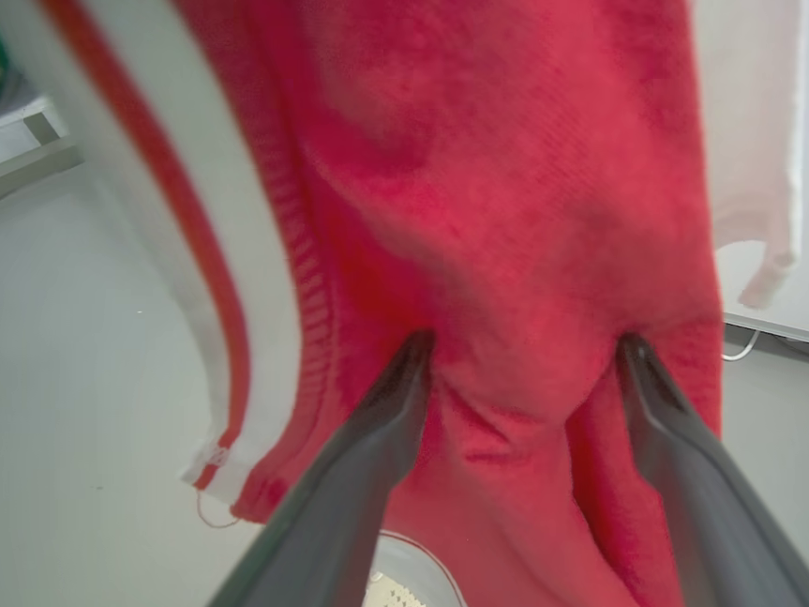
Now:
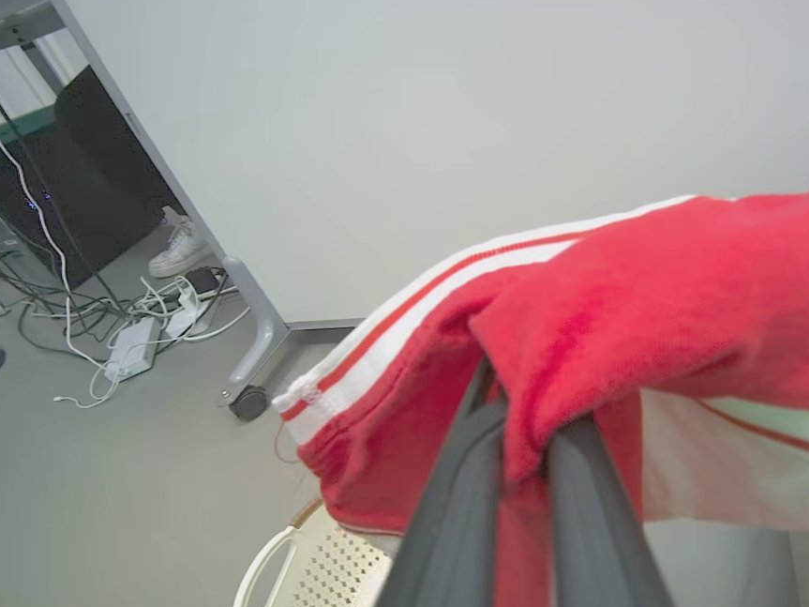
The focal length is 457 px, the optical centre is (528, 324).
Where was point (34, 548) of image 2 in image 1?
[184, 392]
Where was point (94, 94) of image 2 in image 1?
out of view
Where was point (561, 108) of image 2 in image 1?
out of view
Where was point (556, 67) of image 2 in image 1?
out of view
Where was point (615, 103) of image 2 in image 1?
out of view
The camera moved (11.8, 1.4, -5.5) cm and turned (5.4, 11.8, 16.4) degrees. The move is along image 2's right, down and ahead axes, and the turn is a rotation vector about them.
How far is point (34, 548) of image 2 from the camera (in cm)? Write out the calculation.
In image 1: (184, 392)
Lens distortion: too large to triangulate
Depth by eye ≈ 71.2 cm
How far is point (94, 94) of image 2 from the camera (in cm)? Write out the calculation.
In image 1: out of view, so can't triangulate
Depth by eye ≈ 118.1 cm
